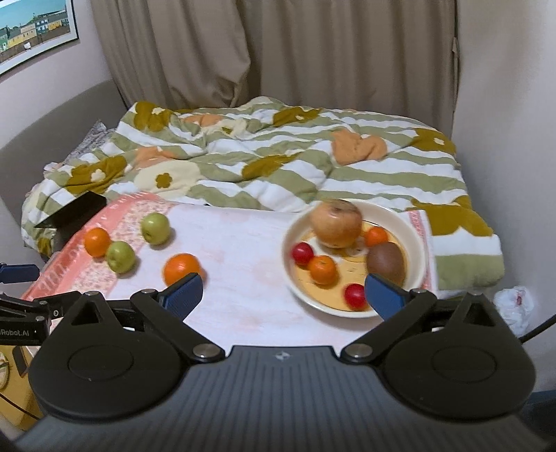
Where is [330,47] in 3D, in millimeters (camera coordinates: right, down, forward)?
(266, -886, 1158)

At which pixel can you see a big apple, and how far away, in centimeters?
[336, 223], 33.3 centimeters

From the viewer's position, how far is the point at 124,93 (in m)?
1.460

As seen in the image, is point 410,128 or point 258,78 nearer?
point 410,128

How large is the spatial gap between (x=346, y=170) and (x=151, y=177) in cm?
71.6

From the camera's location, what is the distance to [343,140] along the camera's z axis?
0.914 m

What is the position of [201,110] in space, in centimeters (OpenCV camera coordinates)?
(-47.8, -62.0, 141.8)

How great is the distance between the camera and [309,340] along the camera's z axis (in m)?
0.279

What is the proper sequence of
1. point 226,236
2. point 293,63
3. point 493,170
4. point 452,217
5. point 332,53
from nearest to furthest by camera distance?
point 226,236
point 452,217
point 493,170
point 332,53
point 293,63

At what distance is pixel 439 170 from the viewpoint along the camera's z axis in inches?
30.25

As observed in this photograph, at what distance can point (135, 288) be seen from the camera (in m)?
0.355

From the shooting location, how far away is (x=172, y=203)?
51.8cm

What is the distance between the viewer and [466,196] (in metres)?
0.625

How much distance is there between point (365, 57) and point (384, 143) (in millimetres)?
606

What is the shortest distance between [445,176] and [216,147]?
0.884 m

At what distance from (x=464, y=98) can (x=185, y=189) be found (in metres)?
1.289

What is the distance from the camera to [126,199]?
0.541m

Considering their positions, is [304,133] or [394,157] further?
[304,133]

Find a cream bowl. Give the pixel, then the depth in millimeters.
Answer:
(408, 244), 344 millimeters

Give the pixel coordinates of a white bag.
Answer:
[514, 306]

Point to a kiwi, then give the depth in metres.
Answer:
[386, 258], 0.304 metres
